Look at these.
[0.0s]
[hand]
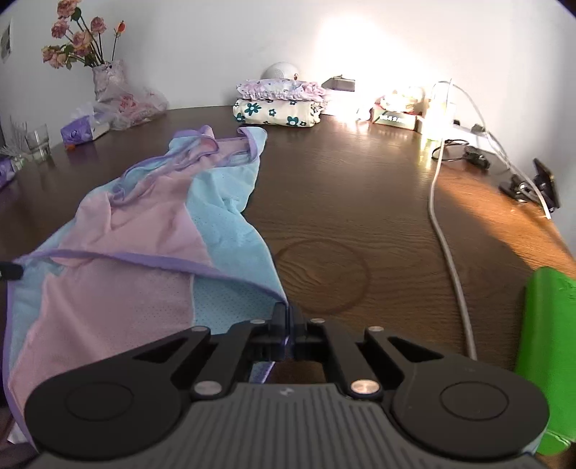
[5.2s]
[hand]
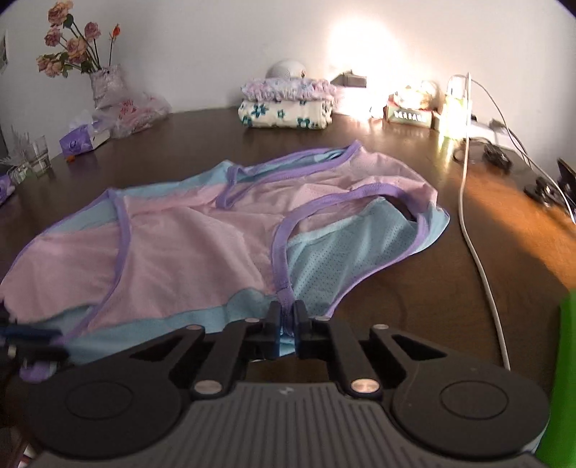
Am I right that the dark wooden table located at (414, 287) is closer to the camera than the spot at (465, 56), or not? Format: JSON {"result": true}
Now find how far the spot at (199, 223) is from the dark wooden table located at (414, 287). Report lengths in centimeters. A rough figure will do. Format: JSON {"result_cm": 18}
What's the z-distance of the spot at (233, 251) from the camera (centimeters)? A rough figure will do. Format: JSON {"result_cm": 19}
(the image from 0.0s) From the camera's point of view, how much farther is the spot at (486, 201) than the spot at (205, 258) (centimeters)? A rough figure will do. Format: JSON {"result_cm": 11}
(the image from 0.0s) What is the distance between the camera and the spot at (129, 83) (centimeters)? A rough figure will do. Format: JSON {"result_cm": 75}
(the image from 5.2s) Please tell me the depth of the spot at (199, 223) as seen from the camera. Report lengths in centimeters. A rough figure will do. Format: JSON {"result_cm": 22}
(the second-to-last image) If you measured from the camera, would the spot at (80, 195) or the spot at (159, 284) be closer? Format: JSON {"result": "spot at (159, 284)"}
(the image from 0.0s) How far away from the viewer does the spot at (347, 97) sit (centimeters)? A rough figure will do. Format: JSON {"result_cm": 56}
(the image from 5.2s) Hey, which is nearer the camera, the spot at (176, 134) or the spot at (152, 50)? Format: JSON {"result": "spot at (176, 134)"}
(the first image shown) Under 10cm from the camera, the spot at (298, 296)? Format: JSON {"result": false}
